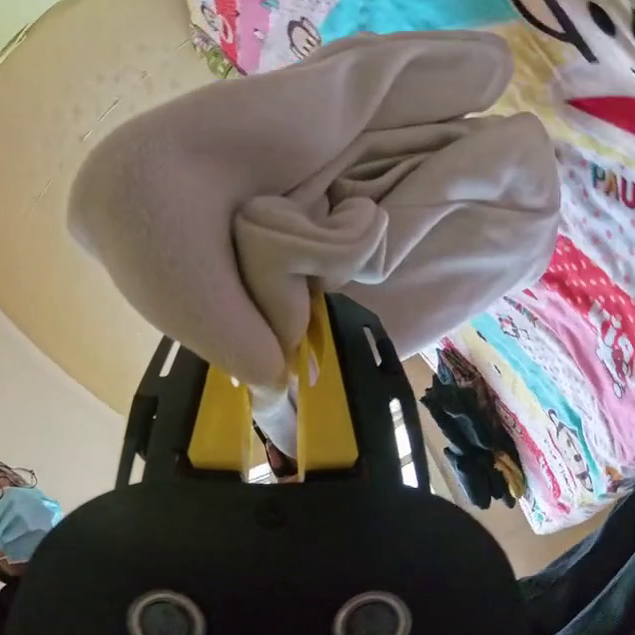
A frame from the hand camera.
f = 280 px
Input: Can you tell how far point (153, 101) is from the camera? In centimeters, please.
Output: 100.8 cm.
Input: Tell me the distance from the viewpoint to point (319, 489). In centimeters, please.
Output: 5.1 cm.
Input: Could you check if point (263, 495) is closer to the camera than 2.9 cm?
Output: No.
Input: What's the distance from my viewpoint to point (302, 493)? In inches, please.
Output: 2.0 in.
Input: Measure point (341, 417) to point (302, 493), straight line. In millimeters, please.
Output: 25 mm.
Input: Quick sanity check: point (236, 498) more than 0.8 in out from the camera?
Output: Yes.
